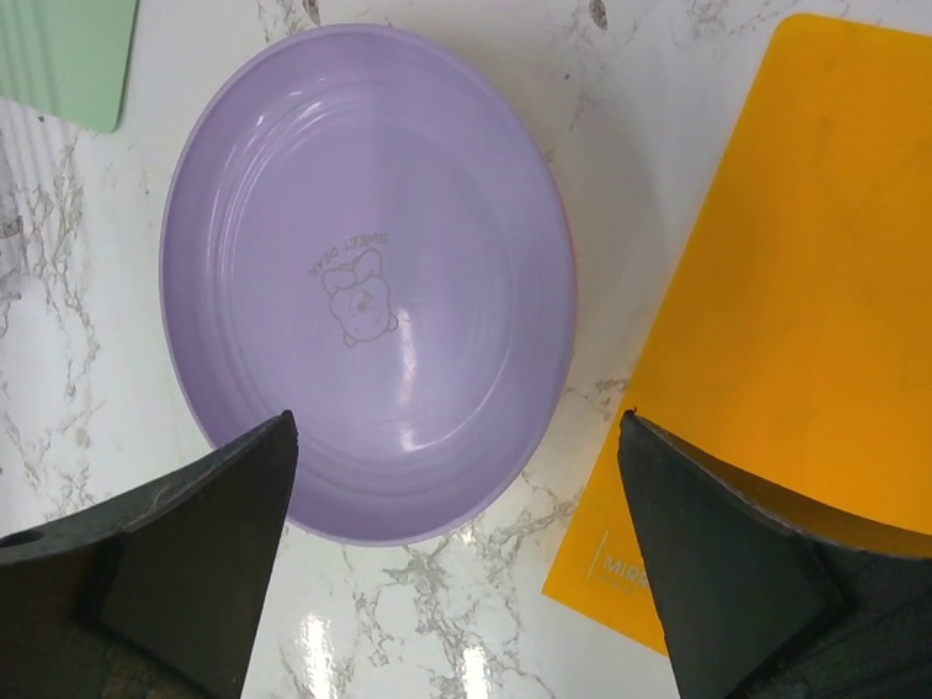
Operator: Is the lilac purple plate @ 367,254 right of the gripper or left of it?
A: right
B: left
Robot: B
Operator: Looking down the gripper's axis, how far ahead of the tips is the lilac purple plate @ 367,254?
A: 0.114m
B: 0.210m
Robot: A
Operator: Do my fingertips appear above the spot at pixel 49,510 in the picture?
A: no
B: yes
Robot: B
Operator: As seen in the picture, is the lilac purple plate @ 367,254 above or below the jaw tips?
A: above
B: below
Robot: A
